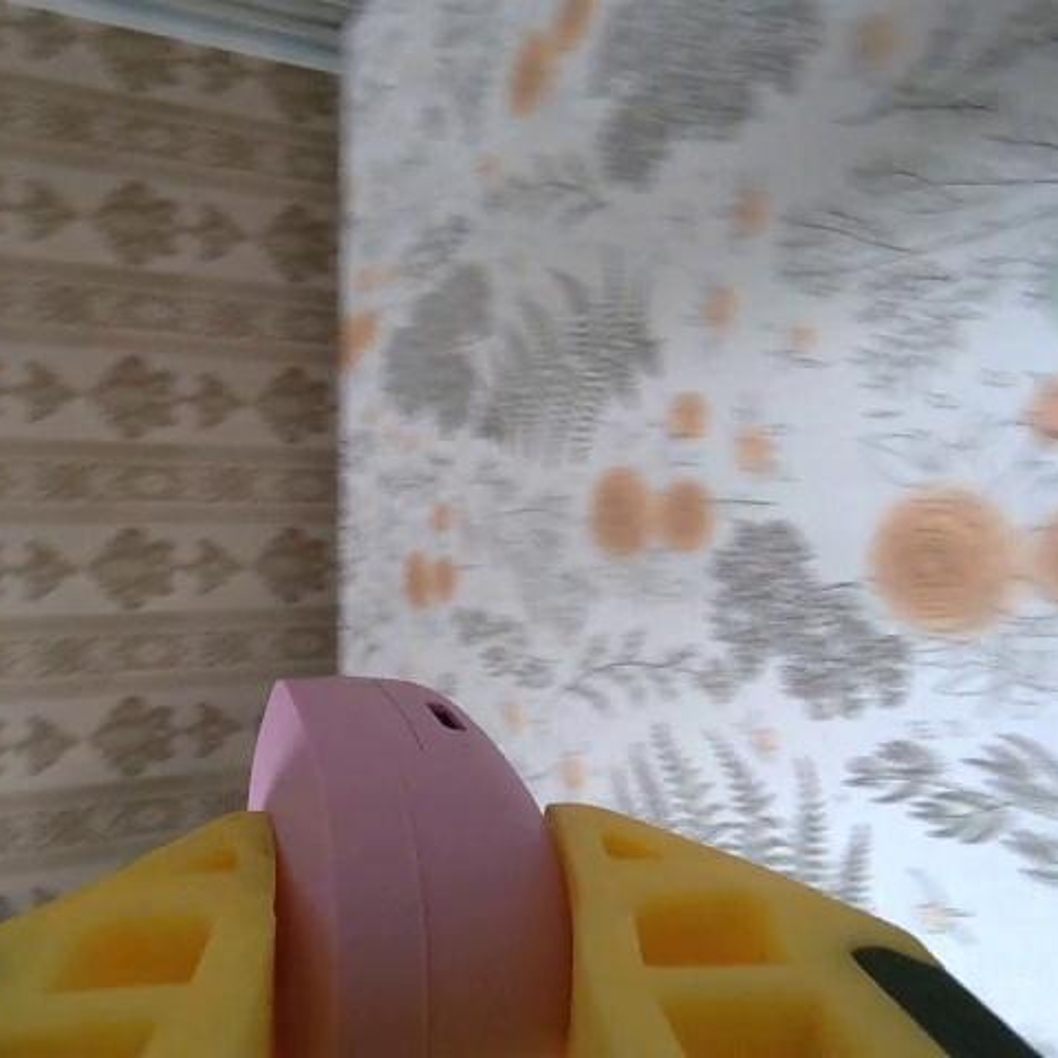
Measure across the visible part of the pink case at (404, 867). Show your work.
Actual span ≈ 2.5 cm
Edge pixels: (278, 867), (558, 867)
Apparent span = 558 - 278 = 280 px
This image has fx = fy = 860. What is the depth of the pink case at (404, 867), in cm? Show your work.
Depth = focal length × actual span / apparent span = 860 × 2.5 / 280 = 7.7 cm
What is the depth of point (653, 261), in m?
0.360
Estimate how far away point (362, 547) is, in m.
0.665
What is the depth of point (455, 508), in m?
0.524
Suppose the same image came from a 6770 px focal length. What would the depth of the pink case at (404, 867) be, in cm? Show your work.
Depth = focal length × actual span / apparent span = 6770 × 2.5 / 280 = 60.4 cm
